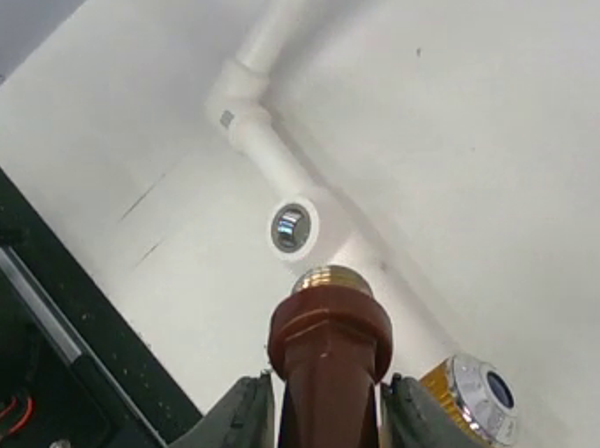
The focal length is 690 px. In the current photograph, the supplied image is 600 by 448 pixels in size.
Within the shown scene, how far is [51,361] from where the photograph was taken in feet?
1.526

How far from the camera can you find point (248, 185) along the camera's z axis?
1.592 ft

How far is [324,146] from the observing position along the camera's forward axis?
47.7 cm

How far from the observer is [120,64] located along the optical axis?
585mm

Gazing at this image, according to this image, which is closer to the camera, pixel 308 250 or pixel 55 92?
pixel 308 250

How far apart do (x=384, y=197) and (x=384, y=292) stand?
6.8cm

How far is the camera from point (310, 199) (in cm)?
39.0

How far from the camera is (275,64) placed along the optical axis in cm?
52.6

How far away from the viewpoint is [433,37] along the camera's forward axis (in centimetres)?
48.6

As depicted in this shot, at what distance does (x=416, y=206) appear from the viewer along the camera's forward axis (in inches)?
16.98

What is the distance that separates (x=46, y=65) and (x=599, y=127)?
1.481ft

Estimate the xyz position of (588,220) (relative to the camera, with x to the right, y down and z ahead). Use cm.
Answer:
(16.5, -0.2, 38.8)

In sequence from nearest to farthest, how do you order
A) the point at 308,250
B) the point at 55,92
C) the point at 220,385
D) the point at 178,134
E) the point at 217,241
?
the point at 308,250
the point at 220,385
the point at 217,241
the point at 178,134
the point at 55,92

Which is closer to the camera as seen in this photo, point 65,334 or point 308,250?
point 308,250

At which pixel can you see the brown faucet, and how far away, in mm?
(329, 341), 136 mm

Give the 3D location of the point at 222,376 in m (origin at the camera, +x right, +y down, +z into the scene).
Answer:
(-0.048, 0.096, 0.425)

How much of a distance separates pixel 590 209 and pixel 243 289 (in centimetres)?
21.8

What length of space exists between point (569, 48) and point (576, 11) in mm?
29
